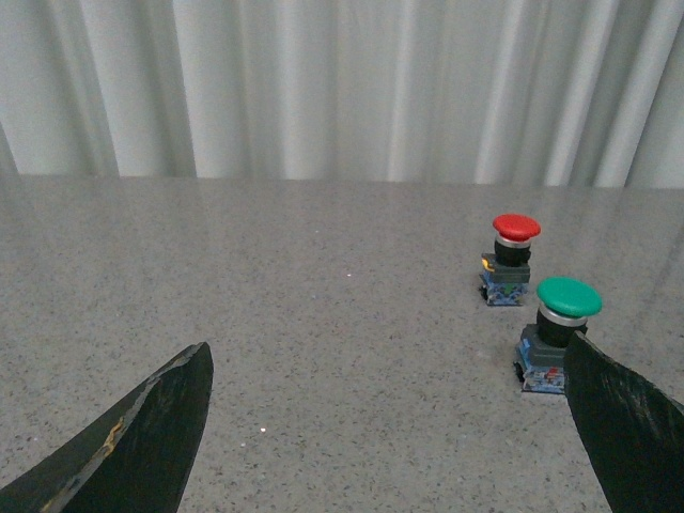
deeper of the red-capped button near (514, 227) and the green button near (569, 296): the red-capped button
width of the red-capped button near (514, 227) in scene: 36 mm
